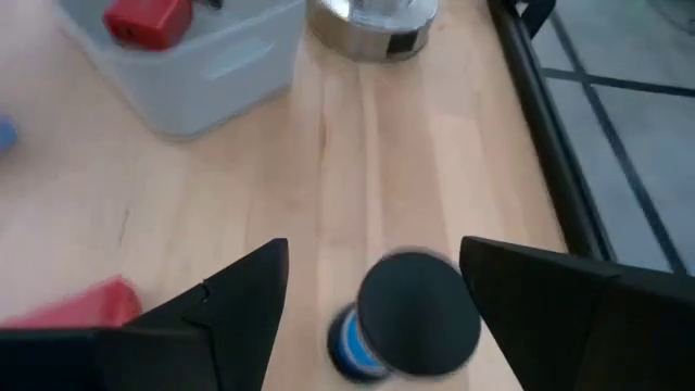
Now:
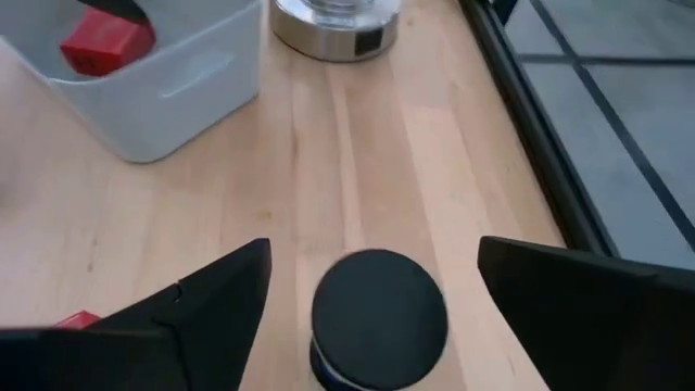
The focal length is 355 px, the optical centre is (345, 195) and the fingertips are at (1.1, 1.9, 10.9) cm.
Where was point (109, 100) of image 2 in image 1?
[150, 77]
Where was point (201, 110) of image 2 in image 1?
[238, 95]
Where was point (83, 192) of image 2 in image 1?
[116, 162]
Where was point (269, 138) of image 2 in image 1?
[299, 128]
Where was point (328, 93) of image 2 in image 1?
[358, 90]
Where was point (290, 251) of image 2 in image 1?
[313, 243]
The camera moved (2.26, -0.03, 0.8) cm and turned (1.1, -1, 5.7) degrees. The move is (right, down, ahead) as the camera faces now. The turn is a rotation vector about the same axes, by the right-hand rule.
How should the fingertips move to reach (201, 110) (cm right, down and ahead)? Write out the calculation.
Match in image 1: (238, 95)
Lens distortion: small
With the camera's turn undone = (238, 95) rotated by (-1.1, 1, -5.7) degrees = (236, 113)
Disparity in x = 236 - 201 = 35 px
Pixels from centre = 236 - 345 = -109 px
Depth = (focal length * move right - pixels from centre * move ahead) / disparity = (355 * 2.26 - (-109) * 0.8) / 35 = (802.3 - (-87.2)) / 35 = 889.5 / 35 = 25.4 cm
Right of the camera = (x - centre x) * depth / focal length = (201 - 345) * 25.4 / 355 = -10.3 cm
Down from the camera = (y - centre y) * depth / focal length = (110 - 195) * 25.4 / 355 = -6.1 cm
From the fingertips = (right, down, depth) - fingertips = (-10.3, -6.1, 25.4) - (1.1, 1.9, 10.9) = (-11.4, -8.0, 14.5) cm
If I closed now, would that point be between the fingertips? no
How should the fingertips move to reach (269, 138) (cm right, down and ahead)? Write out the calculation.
Match in image 1: (299, 128)
Lens distortion: small
With the camera's turn undone = (299, 128) rotated by (-1.1, 1, -5.7) degrees = (299, 140)
Disparity in x = 299 - 269 = 30 px
Pixels from centre = 299 - 345 = -46 px
Depth = (focal length * move right - pixels from centre * move ahead) / disparity = (355 * 2.26 - (-46) * 0.8) / 30 = (802.3 - (-36.8)) / 30 = 839.1 / 30 = 28.0 cm
Right of the camera = (x - centre x) * depth / focal length = (269 - 345) * 28.0 / 355 = -6.0 cm
Down from the camera = (y - centre y) * depth / focal length = (138 - 195) * 28.0 / 355 = -4.5 cm
From the fingertips = (right, down, depth) - fingertips = (-6.0, -4.5, 28.0) - (1.1, 1.9, 10.9) = (-7.1, -6.4, 17.1) cm
If I closed now, would that point be between the fingertips? no
